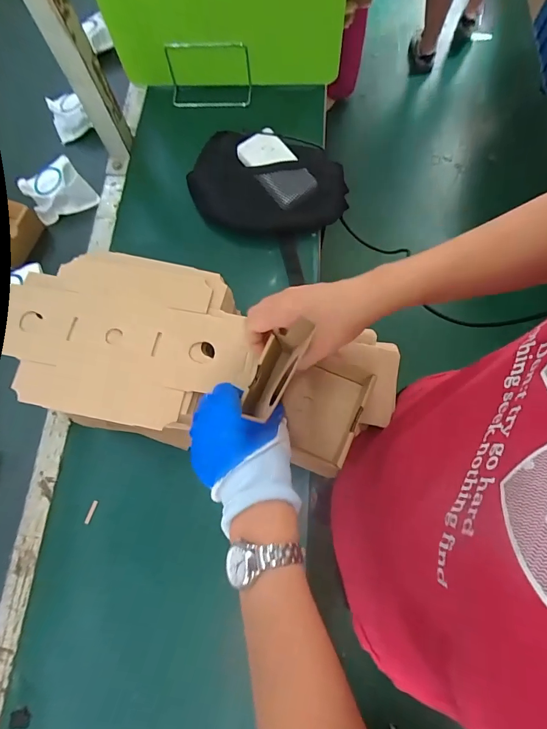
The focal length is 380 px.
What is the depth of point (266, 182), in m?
0.62
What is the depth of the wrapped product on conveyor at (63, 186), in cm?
66.5
